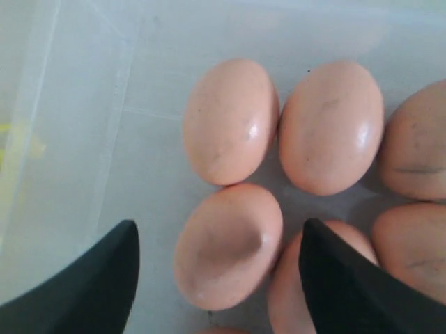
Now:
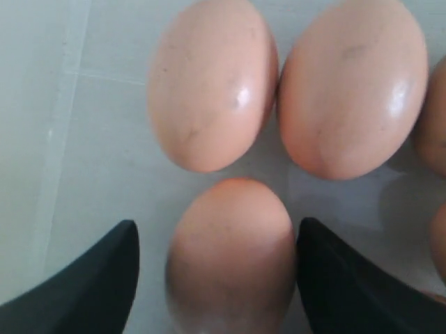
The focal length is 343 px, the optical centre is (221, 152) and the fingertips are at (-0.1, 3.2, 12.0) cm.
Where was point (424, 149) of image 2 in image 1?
[384, 173]
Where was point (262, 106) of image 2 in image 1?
[267, 139]
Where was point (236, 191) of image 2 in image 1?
[245, 194]
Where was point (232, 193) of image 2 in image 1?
[241, 195]
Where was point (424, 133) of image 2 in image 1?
[385, 162]
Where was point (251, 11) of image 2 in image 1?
[261, 73]
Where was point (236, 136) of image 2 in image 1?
[247, 160]
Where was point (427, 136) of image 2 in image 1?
[387, 164]
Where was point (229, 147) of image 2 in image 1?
[242, 168]
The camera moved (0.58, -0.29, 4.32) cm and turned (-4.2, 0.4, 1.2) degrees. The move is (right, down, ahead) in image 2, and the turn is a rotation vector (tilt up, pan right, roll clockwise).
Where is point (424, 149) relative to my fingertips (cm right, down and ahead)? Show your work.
Same point in image 1: (384, 173)
Lens distortion: small
With the camera's turn undone = (384, 173) rotated by (4.2, -0.4, -1.2) degrees = (381, 144)
Shift in x = 381 - 424 = -43 px
Pixels from centre = 381 - 221 = 160 px
Depth = (focal length * move right - pixels from centre * move ahead) / shift = (343 * 0.58 - 160 * 4.32) / (-43) = (198.94 - 691.2) / (-43) = -492.26 / (-43) = 11.4 cm
Right of the camera = (x - centre x) * depth / focal length = (424 - 221) * 11.4 / 343 = 6.7 cm
Down from the camera = (y - centre y) * depth / focal length = (149 - 152) * 11.4 / 343 = -0.1 cm
From the fingertips = (right, down, depth) - fingertips = (6.7, -0.1, 11.4) - (-0.1, 3.2, 12.0) = (6.8, -3.3, -0.6) cm
Between the fingers? no
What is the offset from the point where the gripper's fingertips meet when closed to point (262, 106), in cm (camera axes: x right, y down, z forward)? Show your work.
Same point in image 1: (267, 139)
Lens distortion: small
With the camera's turn undone = (267, 139) rotated by (4.2, -0.4, -1.2) degrees = (264, 113)
Shift in y = 113 - 106 = 7 px, too small to triangulate
Depth by eye: about 10.2 cm
Right of the camera = (x - centre x) * depth / focal length = (262 - 221) * 10.2 / 343 = 1.2 cm
Down from the camera = (y - centre y) * depth / focal length = (106 - 152) * 10.2 / 343 = -1.4 cm
From the fingertips = (right, down, depth) - fingertips = (1.2, -1.4, 10.2) - (-0.1, 3.2, 12.0) = (1.3, -4.6, -1.8) cm
Between the fingers? no
